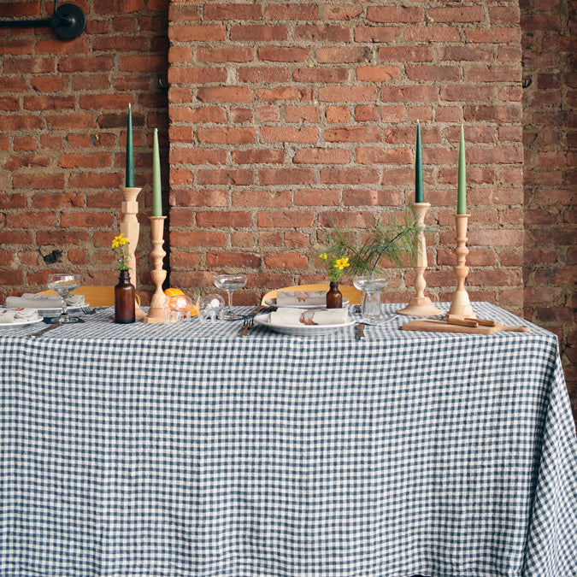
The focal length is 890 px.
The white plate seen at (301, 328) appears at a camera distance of 2.34 m.
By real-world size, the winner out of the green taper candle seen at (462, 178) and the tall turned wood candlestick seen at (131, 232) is the tall turned wood candlestick.
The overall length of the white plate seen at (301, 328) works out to 0.26 m.
